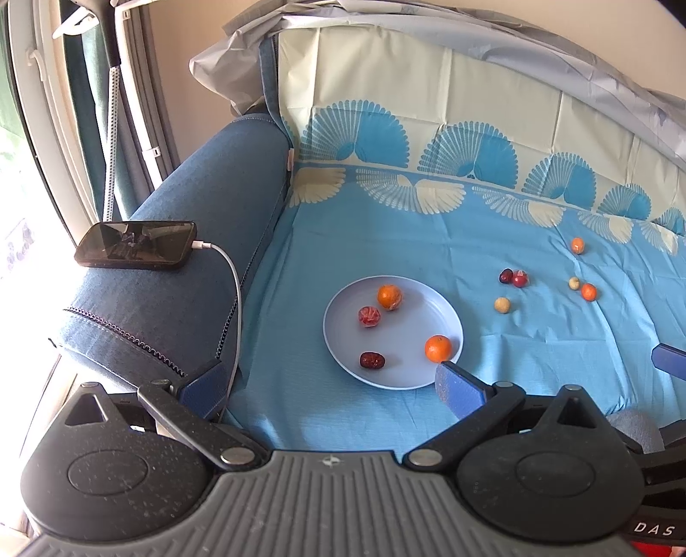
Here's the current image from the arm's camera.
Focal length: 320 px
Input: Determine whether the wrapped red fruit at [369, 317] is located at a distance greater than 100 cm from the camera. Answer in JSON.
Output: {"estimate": false}
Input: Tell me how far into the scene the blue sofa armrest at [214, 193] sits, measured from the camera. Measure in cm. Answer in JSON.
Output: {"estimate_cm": 45.2}
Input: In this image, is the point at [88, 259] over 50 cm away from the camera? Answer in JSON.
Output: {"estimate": false}
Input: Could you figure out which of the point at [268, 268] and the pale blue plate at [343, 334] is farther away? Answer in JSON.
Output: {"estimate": "point at [268, 268]"}
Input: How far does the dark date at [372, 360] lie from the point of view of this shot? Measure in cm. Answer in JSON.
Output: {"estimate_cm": 40.4}
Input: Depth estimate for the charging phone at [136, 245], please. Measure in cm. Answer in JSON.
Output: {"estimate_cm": 33.1}
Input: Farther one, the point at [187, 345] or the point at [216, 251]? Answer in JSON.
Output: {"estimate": "point at [216, 251]"}
